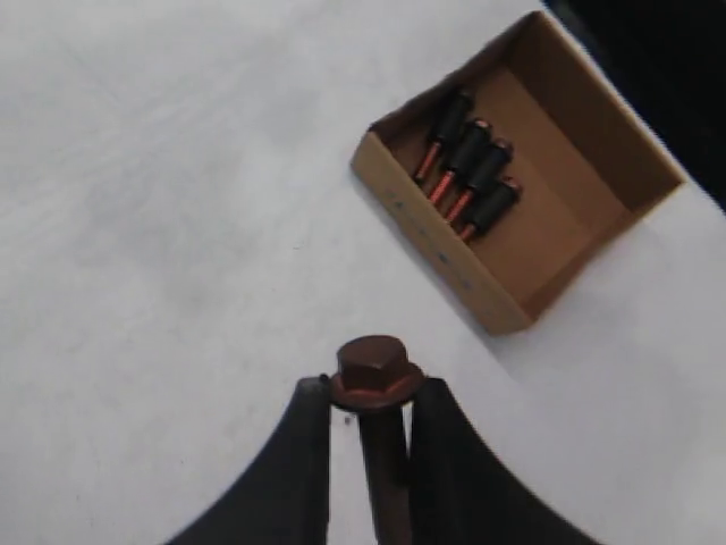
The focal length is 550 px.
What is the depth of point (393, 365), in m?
0.111
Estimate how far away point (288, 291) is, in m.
0.328
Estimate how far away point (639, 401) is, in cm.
36.5
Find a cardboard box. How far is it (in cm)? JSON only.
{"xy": [591, 169], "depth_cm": 39.0}
